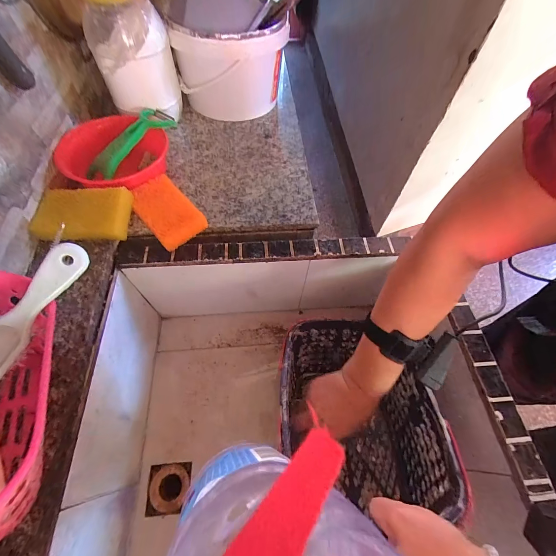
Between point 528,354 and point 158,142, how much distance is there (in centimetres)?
73.9

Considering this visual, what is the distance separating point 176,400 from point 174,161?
0.446 meters

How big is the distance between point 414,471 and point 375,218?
109.7cm

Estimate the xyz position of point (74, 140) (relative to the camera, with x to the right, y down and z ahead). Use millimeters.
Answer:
(-339, -228, 461)

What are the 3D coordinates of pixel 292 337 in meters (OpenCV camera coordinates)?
(0.024, 0.097, 0.450)

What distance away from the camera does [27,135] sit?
40.0 cm

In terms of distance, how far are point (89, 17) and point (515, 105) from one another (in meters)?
1.057

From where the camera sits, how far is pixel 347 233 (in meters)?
1.455

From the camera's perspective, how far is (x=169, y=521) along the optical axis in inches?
16.53

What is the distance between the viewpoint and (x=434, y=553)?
0.713 feet

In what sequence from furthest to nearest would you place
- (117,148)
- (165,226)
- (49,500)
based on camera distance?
(117,148), (165,226), (49,500)

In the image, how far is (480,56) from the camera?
65.4 centimetres

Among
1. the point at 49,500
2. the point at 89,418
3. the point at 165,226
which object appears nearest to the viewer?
the point at 49,500

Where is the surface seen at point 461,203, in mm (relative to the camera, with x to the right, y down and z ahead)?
(161, -65, 243)

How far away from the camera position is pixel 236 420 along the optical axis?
0.492 metres

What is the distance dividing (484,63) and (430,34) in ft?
0.683

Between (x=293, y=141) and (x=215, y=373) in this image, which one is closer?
(x=215, y=373)

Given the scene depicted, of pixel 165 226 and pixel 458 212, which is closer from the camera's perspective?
pixel 458 212

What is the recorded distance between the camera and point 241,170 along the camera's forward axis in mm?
528

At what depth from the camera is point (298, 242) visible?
0.451 meters

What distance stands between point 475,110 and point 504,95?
0.074m

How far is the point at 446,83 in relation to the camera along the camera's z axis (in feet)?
3.122
